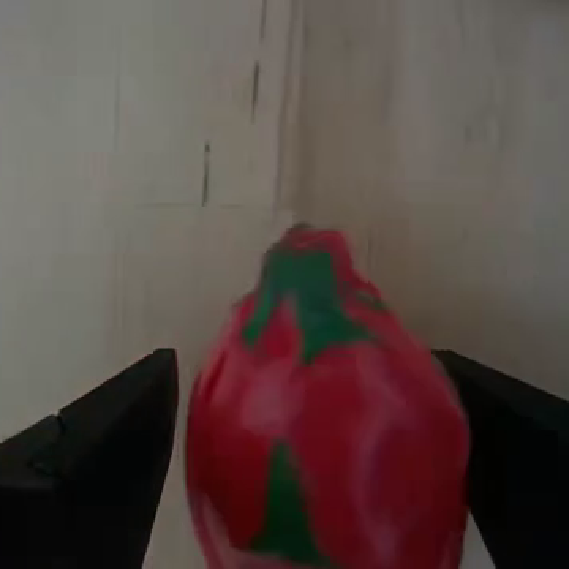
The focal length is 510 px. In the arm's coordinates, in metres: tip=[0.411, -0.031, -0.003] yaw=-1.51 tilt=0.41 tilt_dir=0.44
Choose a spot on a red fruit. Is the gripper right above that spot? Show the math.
Red fruit: pixel (329, 432)
Where the gripper would land: (305, 378)
Offset right in the image: about 0.006 m
Offset up in the image: about -0.001 m
Image right, in the arm's axes = (cos(yaw), sin(yaw)) = (cos(-1.51), sin(-1.51)) = (0.061, -0.998)
Image up, in the arm's axes = (-sin(yaw), cos(yaw)) = (0.998, 0.061)
Move = offset right * image right + offset up * image up = 0.006 * (0.061, -0.998) + (-0.001) * (0.998, 0.061) = (-0.001, -0.006) m
New position = tip + move = (0.411, -0.031) + (-0.001, -0.006) = (0.410, -0.037) m
Distance to move = sqrt((-0.001)^2 + (-0.006)^2) = 0.006 m
Lined up (within 0.02 m)? 0.006 < 0.02, so yes
